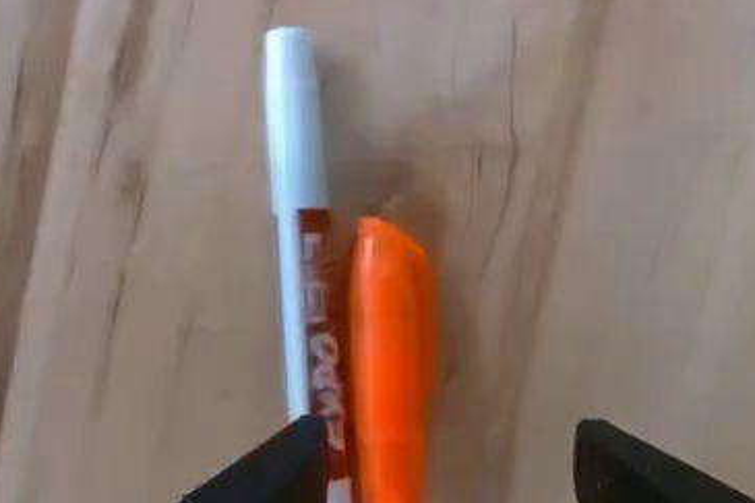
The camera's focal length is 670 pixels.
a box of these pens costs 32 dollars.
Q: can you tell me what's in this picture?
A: a white marker with a dark red label lies next to a long bright orange object on a wooden surface, with two black gripper tips at the bottom edge.
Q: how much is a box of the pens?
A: a box costs 32 dollars.
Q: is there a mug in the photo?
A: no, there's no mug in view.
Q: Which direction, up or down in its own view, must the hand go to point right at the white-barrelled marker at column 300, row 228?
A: up
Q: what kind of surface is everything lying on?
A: a light wooden surface
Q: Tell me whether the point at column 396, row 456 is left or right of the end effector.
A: left
